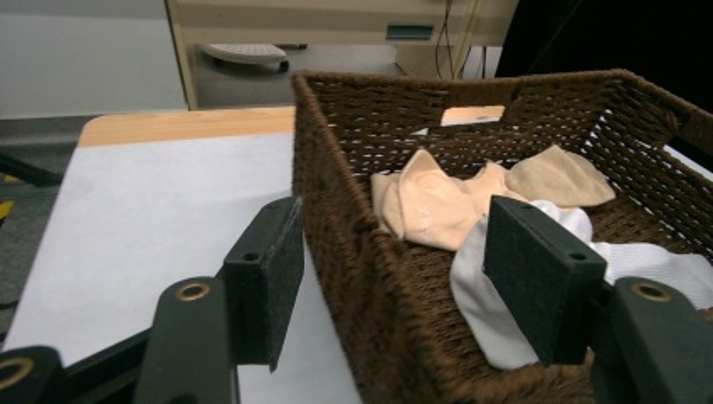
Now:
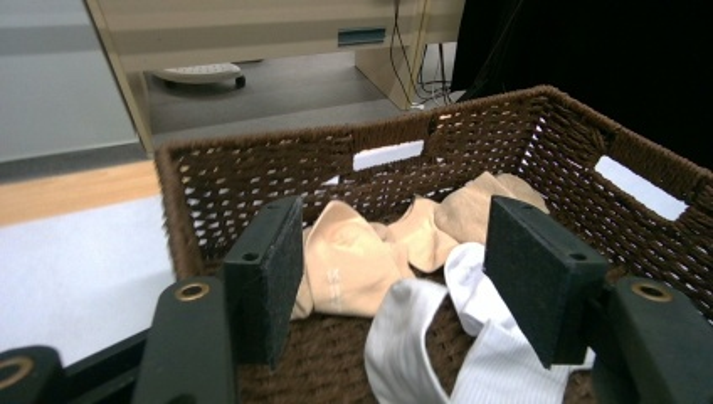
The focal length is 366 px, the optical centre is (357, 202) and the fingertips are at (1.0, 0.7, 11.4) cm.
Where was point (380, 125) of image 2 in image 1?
[474, 84]
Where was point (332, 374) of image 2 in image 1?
[421, 290]
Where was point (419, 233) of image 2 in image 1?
[492, 190]
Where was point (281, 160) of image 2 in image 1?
[385, 104]
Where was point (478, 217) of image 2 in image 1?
[548, 182]
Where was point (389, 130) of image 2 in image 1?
[479, 90]
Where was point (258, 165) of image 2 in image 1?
[365, 105]
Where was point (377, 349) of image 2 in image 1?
[466, 270]
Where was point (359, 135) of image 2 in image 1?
[454, 91]
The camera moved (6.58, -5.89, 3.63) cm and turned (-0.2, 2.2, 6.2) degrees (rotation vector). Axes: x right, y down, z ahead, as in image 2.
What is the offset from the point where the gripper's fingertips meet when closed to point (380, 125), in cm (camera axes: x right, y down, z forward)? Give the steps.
In image 1: (474, 84)
Lens distortion: small
With the camera's turn undone = (474, 84) rotated by (0.2, -2.2, -6.2) degrees = (446, 73)
Parallax in x = 446 - 380 = 66 px
Pixels from centre = 446 - 357 = 89 px
Depth = (focal length * move right - pixels from centre * move ahead) / parallax = (366 * 6.58 - 89 * 3.63) / 66 = (2408.28 - 323.07) / 66 = 2085.21 / 66 = 31.6 cm
Right of the camera = (x - centre x) * depth / focal length = (380 - 357) * 31.6 / 366 = 2.0 cm
Down from the camera = (y - centre y) * depth / focal length = (125 - 202) * 31.6 / 366 = -6.6 cm
From the fingertips = (right, down, depth) - fingertips = (2.0, -6.6, 31.6) - (1.0, 0.7, 11.4) = (1.0, -7.3, 20.2) cm
Between the fingers? no
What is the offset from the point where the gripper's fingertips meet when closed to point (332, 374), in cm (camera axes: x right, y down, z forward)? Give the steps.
In image 1: (421, 290)
Lens distortion: small
With the camera's turn undone = (421, 290) rotated by (0.2, -2.2, -6.2) degrees = (416, 281)
Parallax in y = 281 - 374 = -93 px
Pixels from centre = 281 - 202 = 79 px
Depth = (focal length * move down - pixels from centre * move ahead) / parallax = (366 * (-5.89) - 79 * 3.63) / (-93) = (-2155.74 - 286.77) / (-93) = -2442.51 / (-93) = 26.3 cm
Right of the camera = (x - centre x) * depth / focal length = (332 - 357) * 26.3 / 366 = -1.8 cm
Down from the camera = (y - centre y) * depth / focal length = (374 - 202) * 26.3 / 366 = 12.4 cm
From the fingertips = (right, down, depth) - fingertips = (-1.8, 12.4, 26.3) - (1.0, 0.7, 11.4) = (-2.8, 11.7, 14.9) cm
Between the fingers? no
